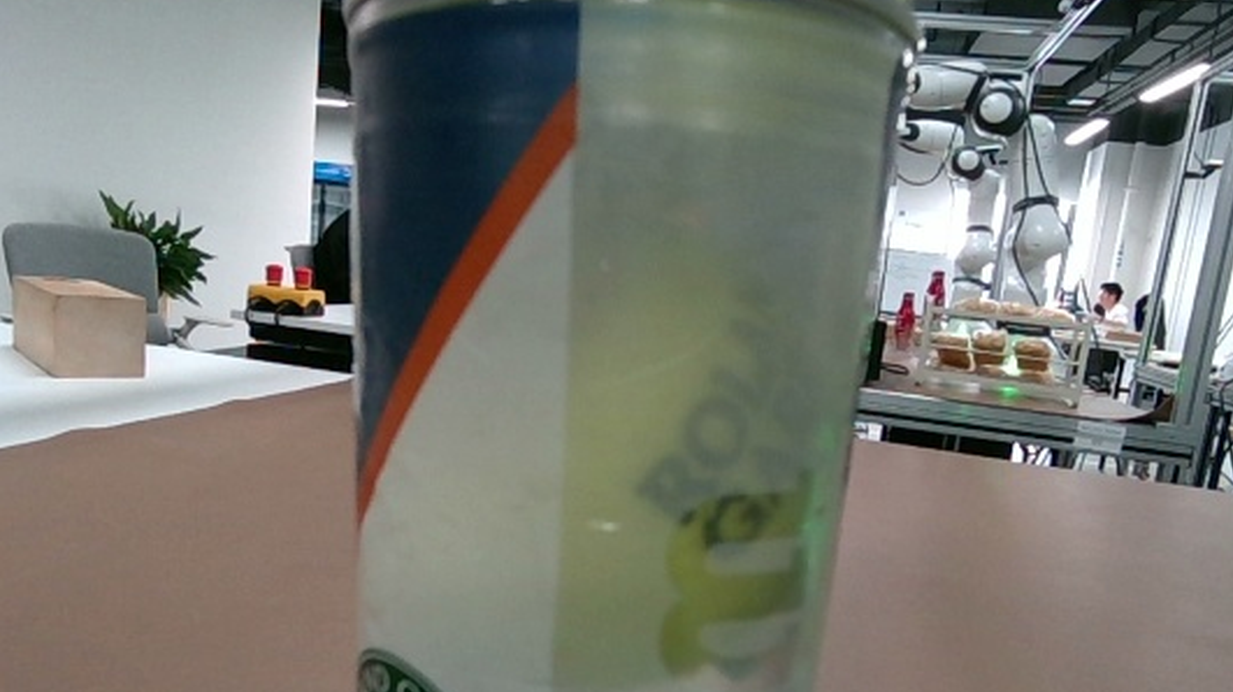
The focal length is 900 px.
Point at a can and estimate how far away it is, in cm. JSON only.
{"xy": [623, 133], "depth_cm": 8.9}
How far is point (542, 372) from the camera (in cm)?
9.5
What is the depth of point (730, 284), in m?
0.094
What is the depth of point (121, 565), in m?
0.459
